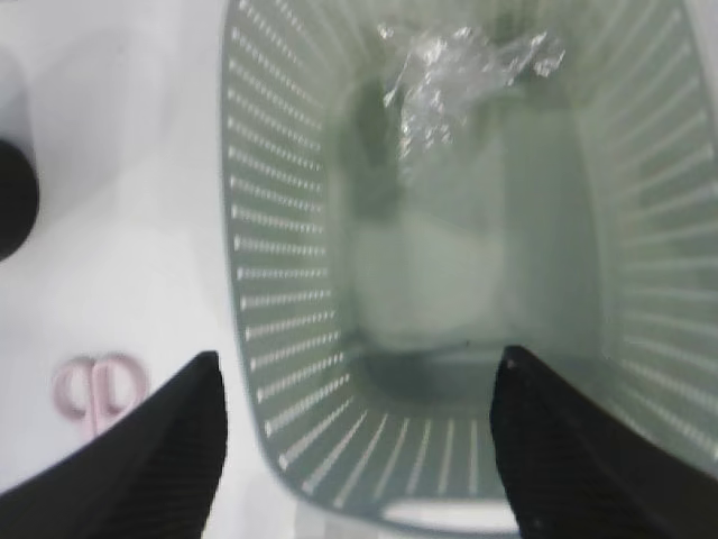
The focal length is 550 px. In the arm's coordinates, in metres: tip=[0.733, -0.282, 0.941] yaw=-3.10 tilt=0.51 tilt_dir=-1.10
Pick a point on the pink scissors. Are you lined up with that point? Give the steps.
Pink scissors: at (99, 387)
Where the gripper would land: (420, 310)
Gap right in the image: about -0.175 m
Gap up in the image: about -0.044 m
Image right, in the arm's axes = (cos(yaw), sin(yaw)) = (cos(-3.10), sin(-3.10)) = (-0.999, -0.042)
Image up, in the arm's axes = (-sin(yaw), cos(yaw)) = (0.042, -0.999)
Move = gap right * image right + gap up * image up = -0.175 * (-0.999, -0.042) + (-0.044) * (0.042, -0.999) = (0.173, 0.051) m
Target = tip + move = (0.733, -0.282) + (0.173, 0.051) = (0.906, -0.231) m
Distance to move = sqrt(0.173^2 + 0.051^2) = 0.180 m
Lined up (within 0.02 m)? 0.180 >= 0.02, so no
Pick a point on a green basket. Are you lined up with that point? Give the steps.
Green basket: at (282, 225)
Where the gripper would land: (420, 310)
Gap right in the image: about -0.057 m
Gap up in the image: about 0.040 m
Image right, in the arm's axes = (cos(yaw), sin(yaw)) = (cos(-3.10), sin(-3.10)) = (-0.999, -0.042)
Image up, in the arm's axes = (-sin(yaw), cos(yaw)) = (0.042, -0.999)
Move = gap right * image right + gap up * image up = -0.057 * (-0.999, -0.042) + 0.040 * (0.042, -0.999) = (0.059, -0.038) m
Target = tip + move = (0.733, -0.282) + (0.059, -0.038) = (0.792, -0.320) m
Distance to move = sqrt(0.059^2 + (-0.038)^2) = 0.070 m
Lined up (within 0.02 m)? 0.070 >= 0.02, so no
